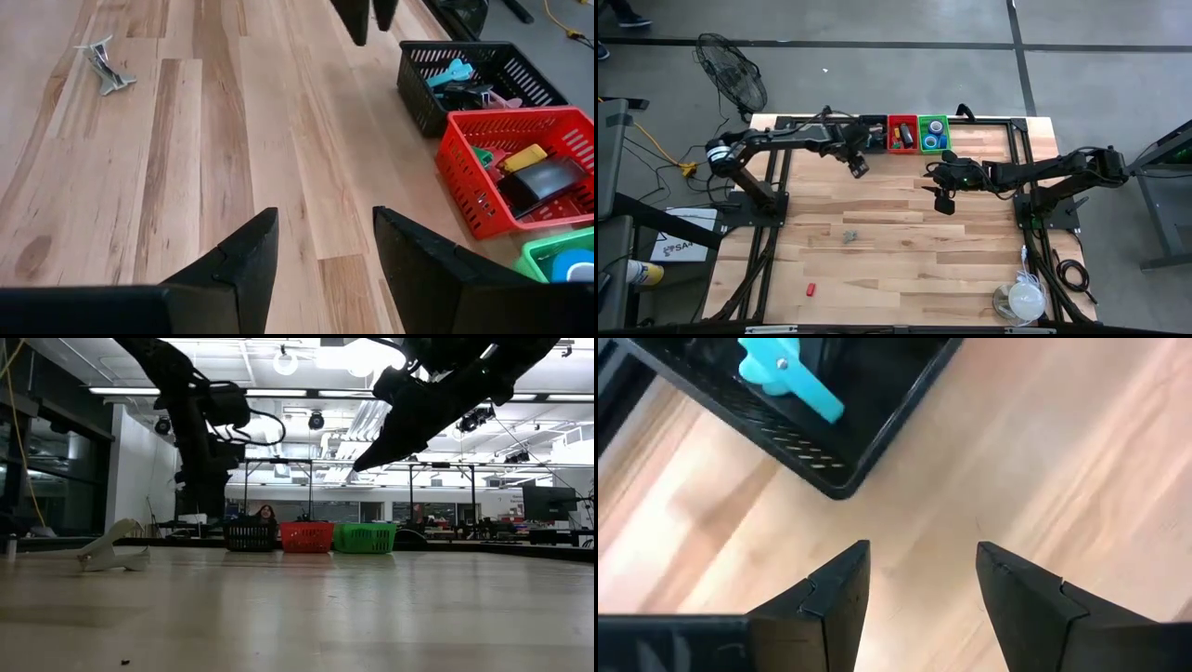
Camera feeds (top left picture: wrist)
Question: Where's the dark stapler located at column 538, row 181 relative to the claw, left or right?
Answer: right

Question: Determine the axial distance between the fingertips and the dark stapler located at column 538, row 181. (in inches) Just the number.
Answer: 4.6

